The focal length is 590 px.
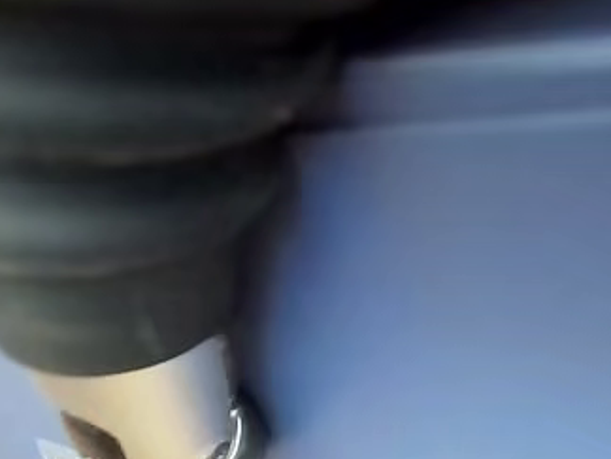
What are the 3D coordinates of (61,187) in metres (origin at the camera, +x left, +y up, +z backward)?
(0.025, 0.004, -0.066)

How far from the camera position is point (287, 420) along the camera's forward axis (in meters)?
0.096

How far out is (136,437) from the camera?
84 mm

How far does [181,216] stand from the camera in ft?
0.220

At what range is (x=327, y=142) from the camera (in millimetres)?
69

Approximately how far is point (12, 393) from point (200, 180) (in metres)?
0.101

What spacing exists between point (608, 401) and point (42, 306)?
69mm

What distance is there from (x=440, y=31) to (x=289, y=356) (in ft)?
0.170

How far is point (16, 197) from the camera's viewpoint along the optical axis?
0.067 metres

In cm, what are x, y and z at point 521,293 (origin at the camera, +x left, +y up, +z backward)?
(-2.4, -0.7, -6.3)

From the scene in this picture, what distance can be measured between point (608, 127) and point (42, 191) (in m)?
0.056

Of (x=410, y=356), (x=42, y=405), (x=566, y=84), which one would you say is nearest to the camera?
(x=566, y=84)

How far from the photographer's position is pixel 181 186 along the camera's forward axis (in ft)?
0.218

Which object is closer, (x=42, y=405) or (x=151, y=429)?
(x=151, y=429)

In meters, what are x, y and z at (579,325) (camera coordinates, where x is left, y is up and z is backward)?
(-0.030, -0.011, -0.062)

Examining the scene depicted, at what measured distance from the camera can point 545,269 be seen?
60 millimetres

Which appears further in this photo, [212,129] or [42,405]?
[42,405]

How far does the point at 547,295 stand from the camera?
0.202 ft

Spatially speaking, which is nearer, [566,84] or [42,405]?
[566,84]

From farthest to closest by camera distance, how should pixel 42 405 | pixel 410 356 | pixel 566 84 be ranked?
pixel 42 405
pixel 410 356
pixel 566 84

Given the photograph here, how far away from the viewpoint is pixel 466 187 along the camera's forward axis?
0.061 metres
